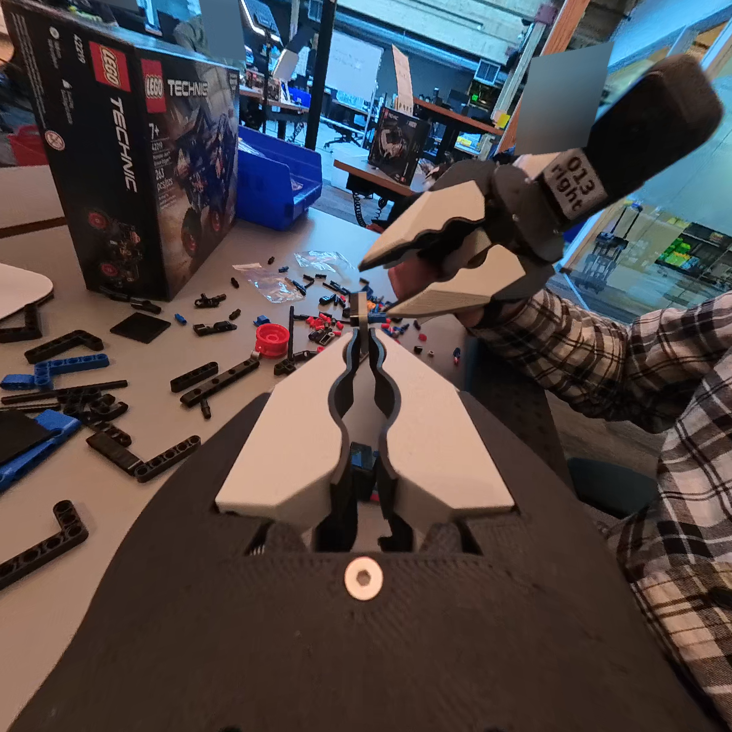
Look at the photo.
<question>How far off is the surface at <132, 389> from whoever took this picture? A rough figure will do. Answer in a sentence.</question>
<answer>Seen from the camera, the surface at <132, 389> lies at a depth of 23 cm.</answer>
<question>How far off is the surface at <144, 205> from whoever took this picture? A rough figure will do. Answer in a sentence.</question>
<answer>Seen from the camera, the surface at <144, 205> lies at a depth of 25 cm.</answer>
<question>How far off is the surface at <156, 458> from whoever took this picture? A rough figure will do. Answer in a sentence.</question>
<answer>Seen from the camera, the surface at <156, 458> lies at a depth of 19 cm.</answer>
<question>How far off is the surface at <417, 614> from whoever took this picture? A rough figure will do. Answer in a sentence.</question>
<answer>Seen from the camera, the surface at <417, 614> lies at a depth of 5 cm.</answer>
